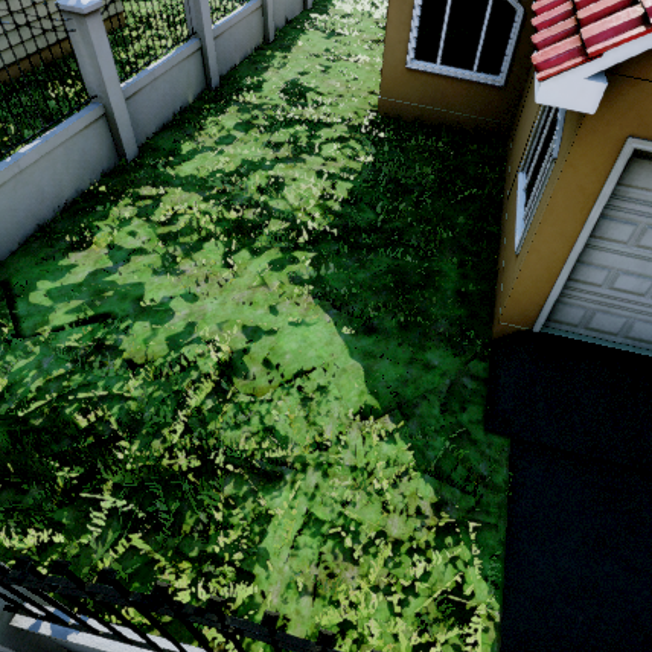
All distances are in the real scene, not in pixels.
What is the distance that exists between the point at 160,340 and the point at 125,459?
159cm

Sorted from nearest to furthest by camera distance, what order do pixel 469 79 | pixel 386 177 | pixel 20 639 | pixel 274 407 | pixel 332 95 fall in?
pixel 20 639 → pixel 274 407 → pixel 386 177 → pixel 469 79 → pixel 332 95

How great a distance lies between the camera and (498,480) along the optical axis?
5008 millimetres

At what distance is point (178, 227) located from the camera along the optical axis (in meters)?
7.71

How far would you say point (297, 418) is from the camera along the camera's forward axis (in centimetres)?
552

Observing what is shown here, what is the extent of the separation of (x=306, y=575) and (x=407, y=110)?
9.35m

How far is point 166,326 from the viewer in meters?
6.30

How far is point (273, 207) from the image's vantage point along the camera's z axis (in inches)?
322

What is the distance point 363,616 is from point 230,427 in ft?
7.60

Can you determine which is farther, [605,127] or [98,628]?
[605,127]

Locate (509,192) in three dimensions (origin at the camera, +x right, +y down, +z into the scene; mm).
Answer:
(3100, -2245, 7914)

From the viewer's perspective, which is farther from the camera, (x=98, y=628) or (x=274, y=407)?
(x=274, y=407)

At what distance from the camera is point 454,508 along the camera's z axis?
15.8 ft

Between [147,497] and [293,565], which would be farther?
[147,497]

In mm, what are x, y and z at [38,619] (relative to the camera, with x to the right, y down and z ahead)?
(-1737, 1800, 3205)

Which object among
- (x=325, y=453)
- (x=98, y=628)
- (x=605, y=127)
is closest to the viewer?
(x=98, y=628)

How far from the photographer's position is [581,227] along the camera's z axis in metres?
4.78

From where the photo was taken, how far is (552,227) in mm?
4882

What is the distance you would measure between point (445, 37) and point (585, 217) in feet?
21.0

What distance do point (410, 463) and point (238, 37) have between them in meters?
11.1

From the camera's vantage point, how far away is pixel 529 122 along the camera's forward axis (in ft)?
24.5

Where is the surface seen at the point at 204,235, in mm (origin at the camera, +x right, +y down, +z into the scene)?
(-1775, -1360, 7632)

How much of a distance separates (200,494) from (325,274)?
3437 millimetres
